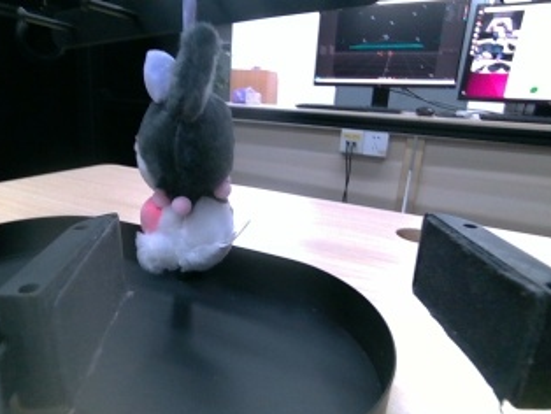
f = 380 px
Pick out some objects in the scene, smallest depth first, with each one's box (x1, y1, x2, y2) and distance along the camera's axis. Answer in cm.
1. gray and white plush toy: [135, 23, 235, 274]; 19.1 cm
2. white wall socket: [361, 132, 390, 158]; 137.6 cm
3. black computer monitor: [314, 0, 472, 107]; 161.5 cm

